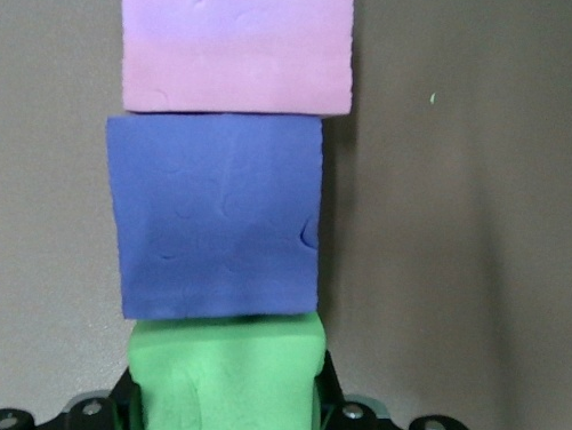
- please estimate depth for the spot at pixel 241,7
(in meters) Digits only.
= 0.113
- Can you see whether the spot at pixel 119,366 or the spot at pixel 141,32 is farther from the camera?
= spot at pixel 119,366
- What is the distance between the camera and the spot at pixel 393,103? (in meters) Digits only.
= 0.182
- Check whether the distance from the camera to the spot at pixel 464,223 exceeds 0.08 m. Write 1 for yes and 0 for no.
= 1
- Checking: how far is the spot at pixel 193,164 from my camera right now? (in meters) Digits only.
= 0.118
